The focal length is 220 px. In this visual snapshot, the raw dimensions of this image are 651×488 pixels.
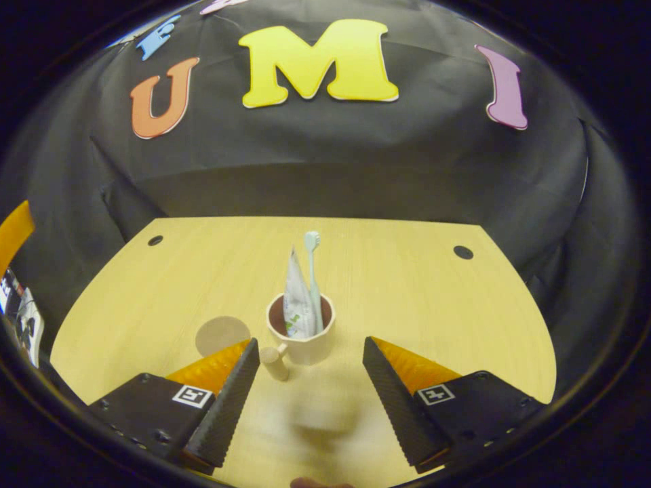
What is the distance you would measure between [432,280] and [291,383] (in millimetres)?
312

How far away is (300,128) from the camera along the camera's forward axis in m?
0.423

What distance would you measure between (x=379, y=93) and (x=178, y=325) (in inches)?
24.88

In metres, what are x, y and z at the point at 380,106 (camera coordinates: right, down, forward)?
(0.120, -0.326, 0.364)

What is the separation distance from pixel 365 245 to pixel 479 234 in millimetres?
355

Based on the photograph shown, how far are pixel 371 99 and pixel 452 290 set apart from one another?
457mm

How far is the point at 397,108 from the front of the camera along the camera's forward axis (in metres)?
0.359

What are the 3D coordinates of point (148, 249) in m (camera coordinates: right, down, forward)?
(-0.496, 0.013, 0.469)

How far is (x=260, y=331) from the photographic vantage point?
292 millimetres

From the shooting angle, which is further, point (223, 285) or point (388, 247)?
point (388, 247)

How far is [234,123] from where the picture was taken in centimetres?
42.4

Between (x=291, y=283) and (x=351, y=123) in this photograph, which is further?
(x=351, y=123)

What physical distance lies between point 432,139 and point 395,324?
16.80 inches

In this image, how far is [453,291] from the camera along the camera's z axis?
348mm

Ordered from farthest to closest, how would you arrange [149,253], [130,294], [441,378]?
[149,253] → [130,294] → [441,378]

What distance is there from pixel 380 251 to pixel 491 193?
14.57 inches

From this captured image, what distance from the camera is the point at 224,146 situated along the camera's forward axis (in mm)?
462

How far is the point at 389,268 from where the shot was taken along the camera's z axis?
41.1 centimetres

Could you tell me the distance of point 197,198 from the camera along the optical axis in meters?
0.567

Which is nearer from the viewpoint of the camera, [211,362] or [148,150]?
[211,362]

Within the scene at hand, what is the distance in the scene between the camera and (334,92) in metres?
0.358

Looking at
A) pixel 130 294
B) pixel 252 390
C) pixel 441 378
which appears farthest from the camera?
pixel 130 294

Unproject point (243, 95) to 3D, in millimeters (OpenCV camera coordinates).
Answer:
(-185, -406, 379)
